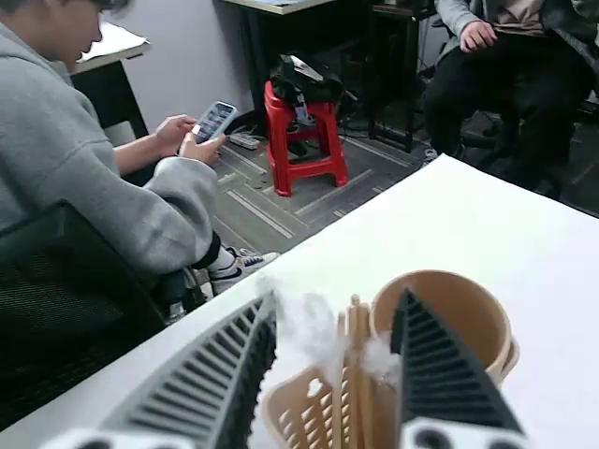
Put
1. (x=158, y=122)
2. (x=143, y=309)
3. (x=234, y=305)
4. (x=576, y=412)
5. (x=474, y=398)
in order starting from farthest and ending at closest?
(x=158, y=122) → (x=143, y=309) → (x=234, y=305) → (x=576, y=412) → (x=474, y=398)

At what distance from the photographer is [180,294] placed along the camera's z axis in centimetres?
68.0

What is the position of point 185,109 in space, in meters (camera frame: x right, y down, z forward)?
(-0.601, -0.603, 2.214)

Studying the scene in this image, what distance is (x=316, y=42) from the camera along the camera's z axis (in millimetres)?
2189

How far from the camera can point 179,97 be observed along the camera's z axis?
2153 mm

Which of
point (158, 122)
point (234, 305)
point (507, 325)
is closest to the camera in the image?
point (507, 325)

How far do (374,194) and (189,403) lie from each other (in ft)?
6.121

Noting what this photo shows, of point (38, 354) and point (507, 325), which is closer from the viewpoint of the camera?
point (507, 325)

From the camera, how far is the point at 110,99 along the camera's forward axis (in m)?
1.702

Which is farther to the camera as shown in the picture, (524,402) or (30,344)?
(30,344)

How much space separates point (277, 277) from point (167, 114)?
6.151 ft

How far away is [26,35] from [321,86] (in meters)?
1.237

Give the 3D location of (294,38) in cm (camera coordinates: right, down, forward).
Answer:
(-3.1, -92.4, 209.8)

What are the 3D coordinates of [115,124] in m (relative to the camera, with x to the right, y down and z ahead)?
(-0.781, -0.424, 1.789)

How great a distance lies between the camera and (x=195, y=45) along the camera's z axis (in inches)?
81.18

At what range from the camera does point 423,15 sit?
6.050ft

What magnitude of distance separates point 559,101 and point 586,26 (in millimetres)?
233

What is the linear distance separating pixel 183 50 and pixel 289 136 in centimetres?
64.6

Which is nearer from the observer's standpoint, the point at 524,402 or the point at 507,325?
the point at 507,325

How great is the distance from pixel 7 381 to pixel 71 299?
0.178m

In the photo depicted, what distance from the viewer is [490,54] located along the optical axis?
4.959 feet

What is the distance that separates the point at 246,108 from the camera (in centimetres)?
242.5

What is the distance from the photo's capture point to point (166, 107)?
7.018ft
